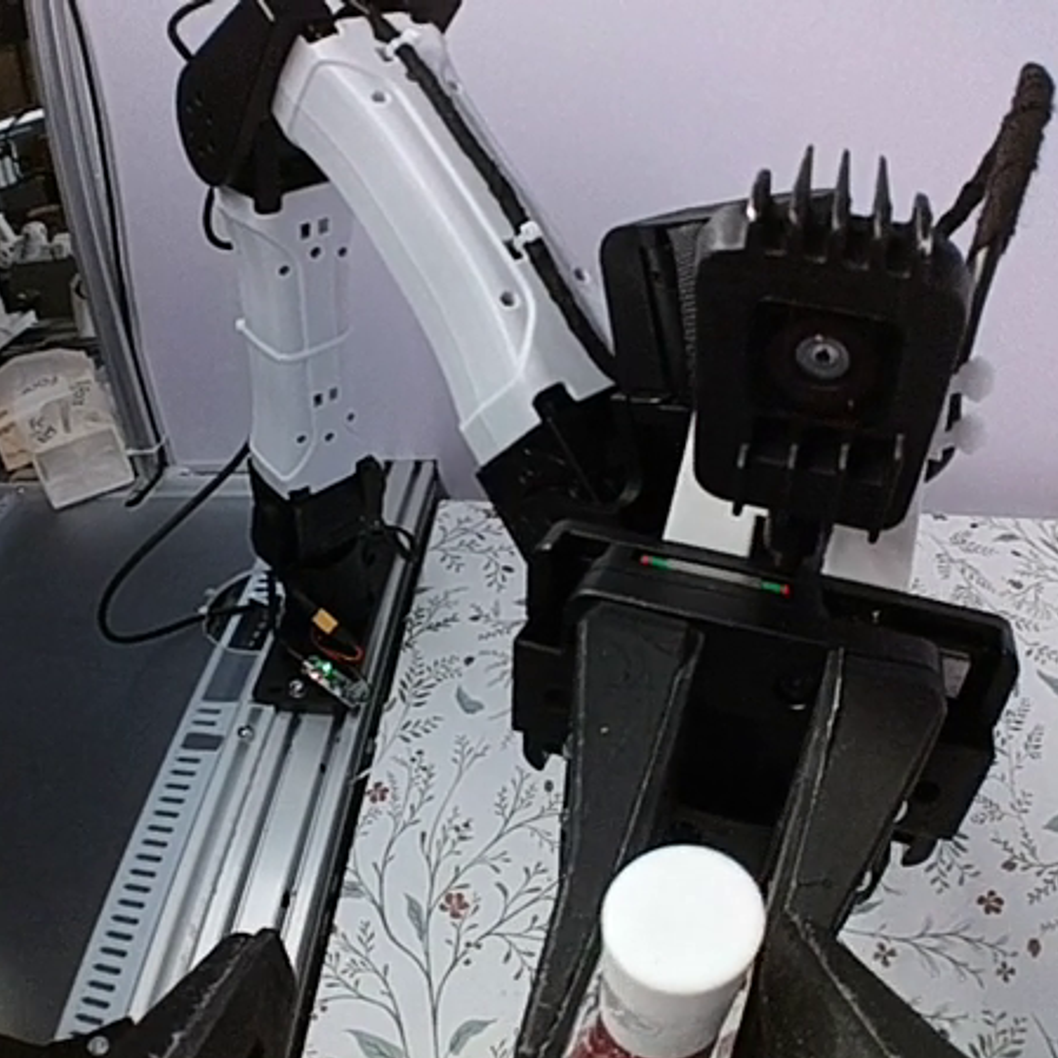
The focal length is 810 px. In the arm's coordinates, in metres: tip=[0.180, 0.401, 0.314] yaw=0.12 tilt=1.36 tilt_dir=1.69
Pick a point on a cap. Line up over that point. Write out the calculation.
Cap: pixel (677, 941)
Going straight down, the gripper lands at: (522, 1002)
Offset right in the image ≈ 0.015 m
Offset up in the image ≈ -0.009 m, after correcting for the viewing angle (in raw pixels, the point is above the landing spot)
Image right, in the arm's axes = (cos(yaw), sin(yaw)) = (cos(0.12), sin(0.12)) = (0.993, 0.120)
Image up, in the arm's axes = (-sin(yaw), cos(yaw)) = (-0.120, 0.993)
Move = offset right * image right + offset up * image up = 0.015 * (0.993, 0.120) + (-0.009) * (-0.120, 0.993) = (0.016, -0.007) m
Goal = tip + move = (0.180, 0.401) + (0.016, -0.007) = (0.196, 0.394) m
Length of the move = sqrt(0.016^2 + (-0.007)^2) = 0.017 m
Lined up already (within 0.02 m)? 0.017 < 0.02, so yes
